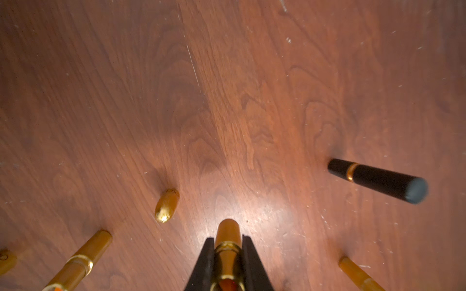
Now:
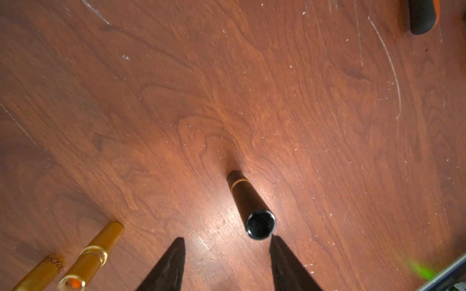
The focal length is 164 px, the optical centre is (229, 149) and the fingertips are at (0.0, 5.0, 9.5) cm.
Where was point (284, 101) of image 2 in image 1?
[388, 112]
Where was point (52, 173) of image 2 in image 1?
[201, 115]
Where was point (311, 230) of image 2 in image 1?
[377, 233]
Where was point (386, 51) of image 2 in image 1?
out of view
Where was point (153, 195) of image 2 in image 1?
[269, 160]
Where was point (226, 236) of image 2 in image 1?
[311, 216]
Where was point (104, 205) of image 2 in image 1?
[229, 157]
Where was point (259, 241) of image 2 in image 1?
[335, 230]
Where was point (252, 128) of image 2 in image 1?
[359, 127]
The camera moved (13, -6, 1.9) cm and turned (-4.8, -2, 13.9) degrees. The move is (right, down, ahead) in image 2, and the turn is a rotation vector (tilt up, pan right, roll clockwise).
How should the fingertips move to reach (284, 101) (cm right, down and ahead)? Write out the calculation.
Same point in image 1: (388, 112)
Lens distortion: small
With the camera's turn undone = (388, 112) rotated by (4.8, 2, -13.9) degrees = (389, 55)
Parallax in x = 389 - 284 = 105 px
Pixels from centre = 389 - 229 = 160 px
Depth = (focal length · move right - pixels from centre · move ahead) / parallax = (164 · 13 - 160 · 1.9) / 105 = (2132 - 304) / 105 = 1828 / 105 = 17.4 cm
Right of the camera ≈ 5.9 cm
Down from the camera ≈ -4.8 cm
Offset = (right, down, depth) - fingertips = (5.9, -4.8, 17.4) - (0.0, 5.0, 9.5) = (5.9, -9.8, 7.9) cm
Between the fingers? no
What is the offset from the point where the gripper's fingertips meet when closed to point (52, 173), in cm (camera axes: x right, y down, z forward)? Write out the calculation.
Same point in image 1: (201, 115)
Lens distortion: small
With the camera's turn undone = (201, 115) rotated by (4.8, 2, -13.9) degrees = (197, 108)
Parallax in x = 197 - 52 = 145 px
Pixels from centre = 197 - 229 = -32 px
Depth = (focal length · move right - pixels from centre · move ahead) / parallax = (164 · 13 - (-32) · 1.9) / 145 = (2132 - (-60.8)) / 145 = 2192.8 / 145 = 15.1 cm
Right of the camera ≈ -16.4 cm
Down from the camera ≈ 2.0 cm
Offset = (right, down, depth) - fingertips = (-16.4, 2.0, 15.1) - (0.0, 5.0, 9.5) = (-16.4, -3.0, 5.6) cm
Between the fingers? no
